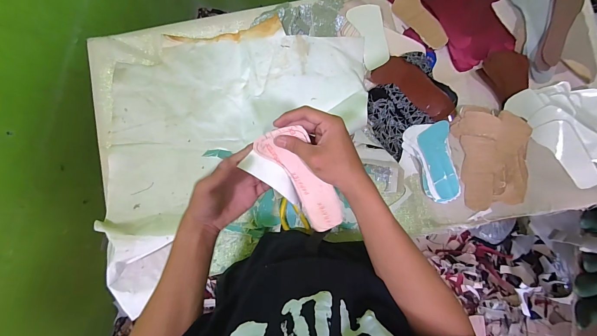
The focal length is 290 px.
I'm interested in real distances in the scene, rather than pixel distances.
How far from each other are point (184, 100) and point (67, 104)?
448mm

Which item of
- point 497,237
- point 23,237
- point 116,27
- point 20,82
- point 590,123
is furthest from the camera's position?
point 497,237

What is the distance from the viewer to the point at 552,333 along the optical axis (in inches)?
52.56

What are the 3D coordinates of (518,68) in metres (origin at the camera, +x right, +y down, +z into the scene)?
(0.498, -0.225, 0.653)

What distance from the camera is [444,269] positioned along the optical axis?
4.442ft

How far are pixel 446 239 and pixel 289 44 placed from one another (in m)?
1.20

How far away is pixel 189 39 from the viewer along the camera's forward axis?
70.1cm

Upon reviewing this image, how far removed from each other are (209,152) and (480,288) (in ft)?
4.59

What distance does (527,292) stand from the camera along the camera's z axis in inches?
51.72

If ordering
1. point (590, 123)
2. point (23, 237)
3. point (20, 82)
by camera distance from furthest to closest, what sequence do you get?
point (23, 237), point (20, 82), point (590, 123)

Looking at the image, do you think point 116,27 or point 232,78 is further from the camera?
point 116,27

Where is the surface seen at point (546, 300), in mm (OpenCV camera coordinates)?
(1154, 619, 1343)

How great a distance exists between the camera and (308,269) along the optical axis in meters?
0.38

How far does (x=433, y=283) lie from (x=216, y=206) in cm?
29.5

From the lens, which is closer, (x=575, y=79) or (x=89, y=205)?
(x=575, y=79)

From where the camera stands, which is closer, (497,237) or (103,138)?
(103,138)

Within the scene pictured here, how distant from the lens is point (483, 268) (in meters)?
1.35

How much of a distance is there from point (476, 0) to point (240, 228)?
0.76 meters

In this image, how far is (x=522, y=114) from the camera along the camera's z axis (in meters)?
0.65

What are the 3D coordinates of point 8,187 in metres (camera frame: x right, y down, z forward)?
(-0.759, 0.051, 0.755)

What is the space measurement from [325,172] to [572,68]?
680 millimetres

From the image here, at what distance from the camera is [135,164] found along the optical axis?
0.66m

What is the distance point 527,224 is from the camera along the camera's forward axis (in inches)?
54.20
